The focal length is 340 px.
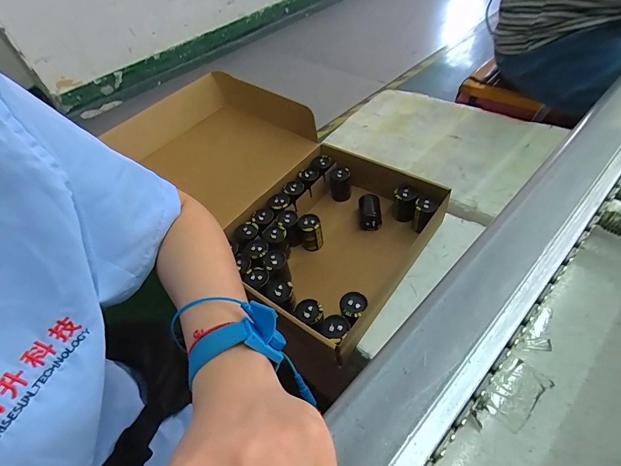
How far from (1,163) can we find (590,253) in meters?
0.46

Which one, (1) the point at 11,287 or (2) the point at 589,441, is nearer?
(1) the point at 11,287

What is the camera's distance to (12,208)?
0.15m

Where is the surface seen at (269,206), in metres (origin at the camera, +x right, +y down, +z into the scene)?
(-0.067, -0.043, 0.555)

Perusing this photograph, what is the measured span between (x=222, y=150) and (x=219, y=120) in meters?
0.07

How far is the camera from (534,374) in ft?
0.91

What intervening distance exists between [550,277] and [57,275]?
28.2 centimetres

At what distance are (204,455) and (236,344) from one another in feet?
0.26

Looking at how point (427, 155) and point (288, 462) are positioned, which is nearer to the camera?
point (288, 462)

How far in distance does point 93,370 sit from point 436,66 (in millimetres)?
2507

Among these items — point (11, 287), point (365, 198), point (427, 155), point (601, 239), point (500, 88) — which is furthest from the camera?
point (500, 88)

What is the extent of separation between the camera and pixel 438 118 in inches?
29.52

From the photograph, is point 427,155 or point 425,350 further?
point 427,155

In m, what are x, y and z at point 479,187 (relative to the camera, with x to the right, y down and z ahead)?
(0.290, -0.078, 0.585)

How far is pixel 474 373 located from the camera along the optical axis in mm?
184

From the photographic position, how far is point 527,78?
32.37 inches

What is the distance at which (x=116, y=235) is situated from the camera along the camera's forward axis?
0.25 meters

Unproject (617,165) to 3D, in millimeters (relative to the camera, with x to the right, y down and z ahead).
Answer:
(239, -53, 267)

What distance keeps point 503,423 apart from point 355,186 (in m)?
0.45

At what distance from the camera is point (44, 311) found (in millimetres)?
171

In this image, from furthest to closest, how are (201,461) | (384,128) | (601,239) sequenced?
(384,128), (601,239), (201,461)

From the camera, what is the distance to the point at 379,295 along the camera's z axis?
0.42m

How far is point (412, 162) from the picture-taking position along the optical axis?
0.66 metres
